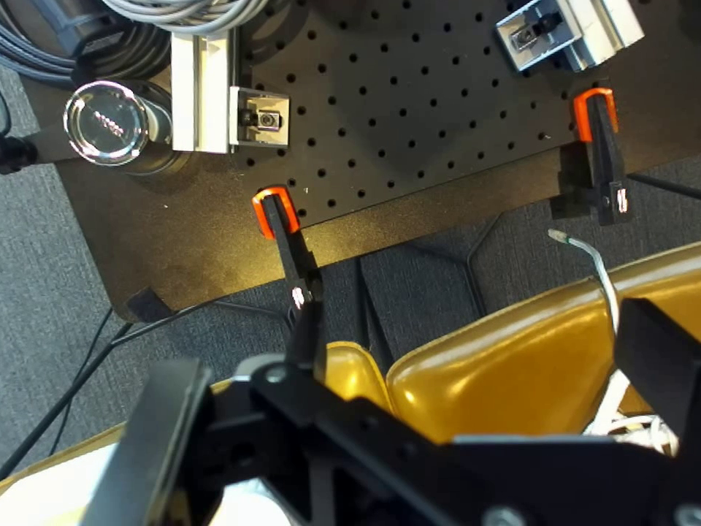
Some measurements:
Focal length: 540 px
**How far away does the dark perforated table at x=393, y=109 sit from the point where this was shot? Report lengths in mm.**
449 mm

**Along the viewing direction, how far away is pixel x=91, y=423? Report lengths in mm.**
1383 mm

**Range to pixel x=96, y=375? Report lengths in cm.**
136.4 cm

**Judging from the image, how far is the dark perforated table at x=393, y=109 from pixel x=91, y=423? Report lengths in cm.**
127.5 cm

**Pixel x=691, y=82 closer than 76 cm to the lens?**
Yes

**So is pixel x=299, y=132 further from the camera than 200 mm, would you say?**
Yes

